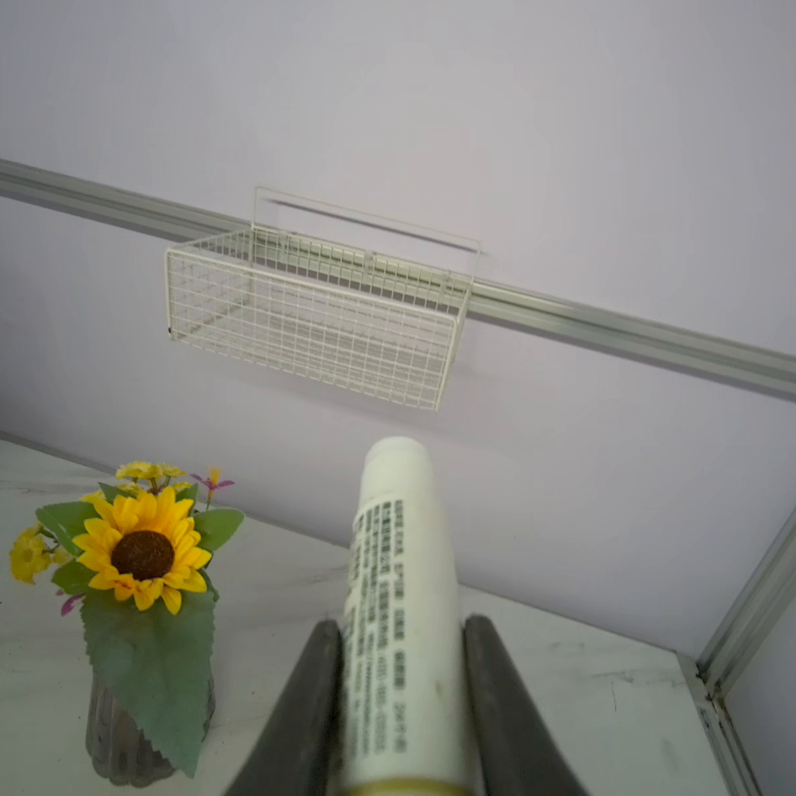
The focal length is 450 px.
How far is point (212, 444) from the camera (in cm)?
67.7
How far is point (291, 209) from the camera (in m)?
0.516
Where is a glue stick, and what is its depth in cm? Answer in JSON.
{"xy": [401, 523], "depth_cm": 10.2}
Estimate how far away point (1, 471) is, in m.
0.669
